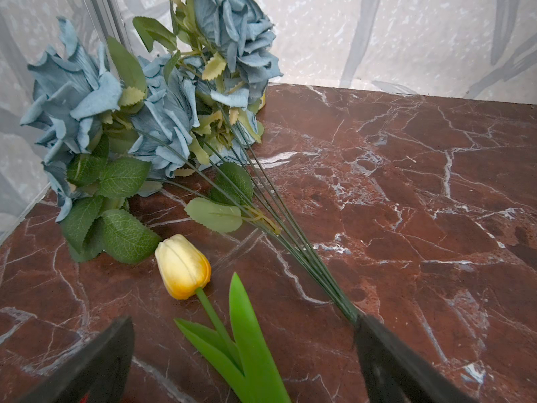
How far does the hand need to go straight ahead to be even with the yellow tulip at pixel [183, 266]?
6 centimetres

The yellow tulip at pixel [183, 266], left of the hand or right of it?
Left

